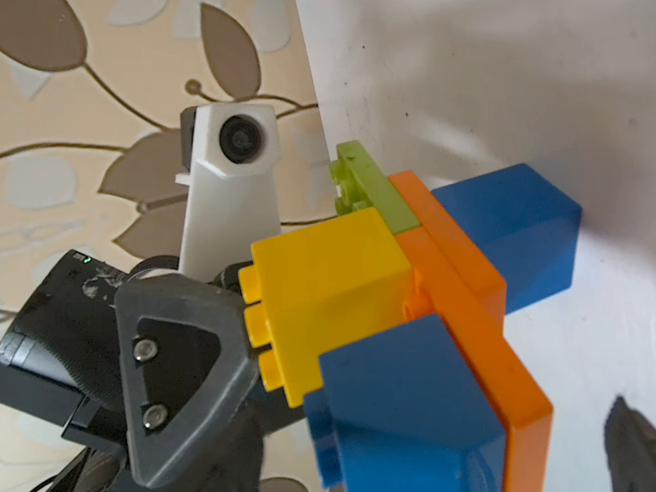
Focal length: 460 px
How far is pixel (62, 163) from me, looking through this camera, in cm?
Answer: Roughly 58.5 centimetres.
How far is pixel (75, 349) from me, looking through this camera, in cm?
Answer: Roughly 27.5 centimetres.
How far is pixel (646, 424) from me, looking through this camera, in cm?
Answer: Roughly 8.3 centimetres.
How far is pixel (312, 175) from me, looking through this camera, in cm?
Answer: Roughly 63.3 centimetres.
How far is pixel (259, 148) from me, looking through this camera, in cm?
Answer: Roughly 22.8 centimetres.
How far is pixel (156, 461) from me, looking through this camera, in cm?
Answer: Roughly 17.7 centimetres.
